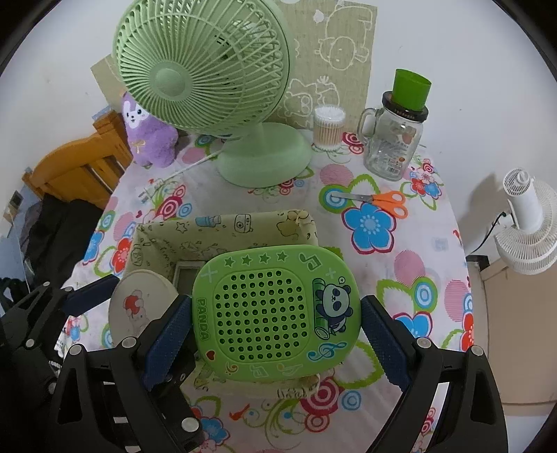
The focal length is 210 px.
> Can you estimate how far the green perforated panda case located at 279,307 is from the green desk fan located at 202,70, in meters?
0.195
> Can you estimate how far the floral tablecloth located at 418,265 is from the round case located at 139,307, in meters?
0.328
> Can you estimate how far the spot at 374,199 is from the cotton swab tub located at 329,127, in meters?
0.145
